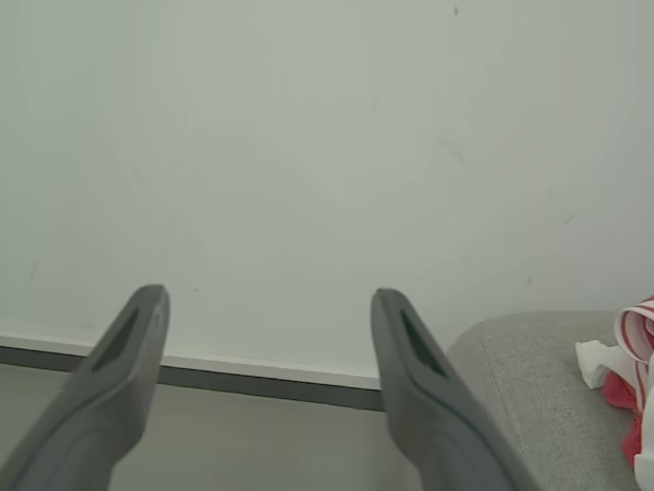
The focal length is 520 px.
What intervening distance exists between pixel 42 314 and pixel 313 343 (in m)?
0.461

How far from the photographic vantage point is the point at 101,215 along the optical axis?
2.449 feet

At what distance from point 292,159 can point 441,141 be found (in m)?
0.192

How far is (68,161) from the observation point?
2.352 feet

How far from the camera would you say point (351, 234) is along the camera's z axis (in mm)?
727

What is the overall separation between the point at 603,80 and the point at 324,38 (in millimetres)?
328

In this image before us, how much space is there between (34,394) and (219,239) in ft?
1.394

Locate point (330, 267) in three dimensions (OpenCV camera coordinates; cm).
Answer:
(0.3, 3.1, 75.0)

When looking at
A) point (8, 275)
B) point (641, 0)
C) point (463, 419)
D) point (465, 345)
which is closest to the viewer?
point (463, 419)

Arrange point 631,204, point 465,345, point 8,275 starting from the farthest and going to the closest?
point 8,275, point 631,204, point 465,345

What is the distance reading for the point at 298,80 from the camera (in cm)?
65.5

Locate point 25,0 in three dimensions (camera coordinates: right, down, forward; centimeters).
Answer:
(-38.9, -31.8, 63.8)

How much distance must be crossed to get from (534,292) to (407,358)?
711mm

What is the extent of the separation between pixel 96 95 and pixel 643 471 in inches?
27.69

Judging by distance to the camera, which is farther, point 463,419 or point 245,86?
point 245,86

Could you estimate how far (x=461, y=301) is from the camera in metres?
0.755

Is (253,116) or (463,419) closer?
(463,419)

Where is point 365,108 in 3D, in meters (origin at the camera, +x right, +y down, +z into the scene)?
(0.046, -0.172, 0.662)

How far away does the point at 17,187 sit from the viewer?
739mm

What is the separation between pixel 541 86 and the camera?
2.091 ft

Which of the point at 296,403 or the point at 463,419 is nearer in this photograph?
the point at 463,419

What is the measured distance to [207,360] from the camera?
81.8cm

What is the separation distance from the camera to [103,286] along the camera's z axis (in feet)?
2.603
